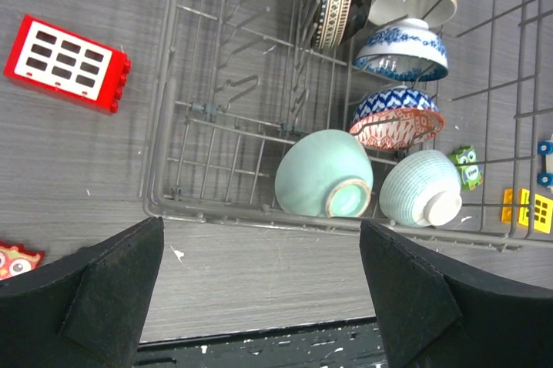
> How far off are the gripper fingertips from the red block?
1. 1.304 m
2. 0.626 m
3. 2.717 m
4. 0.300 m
4
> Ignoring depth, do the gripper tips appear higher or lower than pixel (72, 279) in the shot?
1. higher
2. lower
1
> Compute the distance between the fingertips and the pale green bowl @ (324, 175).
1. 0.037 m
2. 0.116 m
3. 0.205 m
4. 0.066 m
3
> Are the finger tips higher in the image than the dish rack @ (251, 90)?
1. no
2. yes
1
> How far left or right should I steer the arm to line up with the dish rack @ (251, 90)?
0.017 m to the left
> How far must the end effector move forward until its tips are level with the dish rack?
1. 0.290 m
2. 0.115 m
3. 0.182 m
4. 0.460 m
1
